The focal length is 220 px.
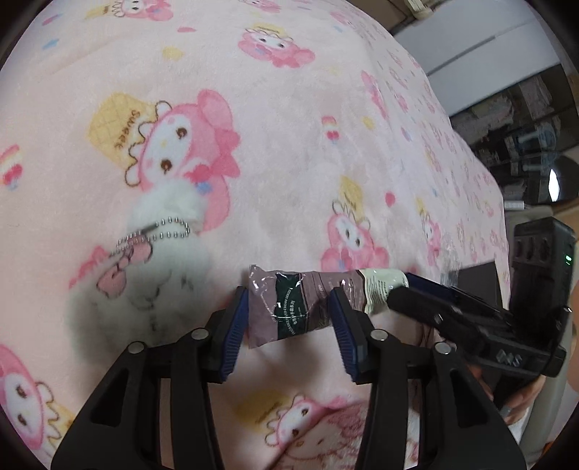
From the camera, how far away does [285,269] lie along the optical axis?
0.138 meters

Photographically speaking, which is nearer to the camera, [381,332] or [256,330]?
[381,332]

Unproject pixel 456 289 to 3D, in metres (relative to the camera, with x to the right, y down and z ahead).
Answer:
(0.161, 0.051, 0.163)

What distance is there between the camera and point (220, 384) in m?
0.101

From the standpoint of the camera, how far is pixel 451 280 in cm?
30.8

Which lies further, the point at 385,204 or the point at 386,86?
the point at 386,86

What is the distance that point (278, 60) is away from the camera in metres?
0.162

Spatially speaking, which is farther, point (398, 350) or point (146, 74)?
point (146, 74)

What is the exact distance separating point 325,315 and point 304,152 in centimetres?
12.0

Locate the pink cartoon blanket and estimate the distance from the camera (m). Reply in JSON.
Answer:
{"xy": [290, 144], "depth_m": 0.157}

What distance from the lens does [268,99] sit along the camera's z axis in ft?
0.489

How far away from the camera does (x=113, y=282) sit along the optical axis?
0.261 ft

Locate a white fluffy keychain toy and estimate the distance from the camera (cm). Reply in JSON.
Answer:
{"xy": [159, 260], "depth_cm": 9.5}

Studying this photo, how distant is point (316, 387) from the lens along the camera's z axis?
133 millimetres

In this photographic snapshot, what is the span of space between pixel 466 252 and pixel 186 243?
22.78 inches

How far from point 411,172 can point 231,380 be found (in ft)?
1.114

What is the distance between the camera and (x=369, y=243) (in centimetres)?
19.1

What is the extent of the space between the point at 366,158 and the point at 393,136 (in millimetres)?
93

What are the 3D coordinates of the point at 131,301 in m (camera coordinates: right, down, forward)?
(-0.075, 0.031, 0.084)

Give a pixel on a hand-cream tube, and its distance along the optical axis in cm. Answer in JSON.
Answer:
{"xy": [296, 307], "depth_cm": 11.7}
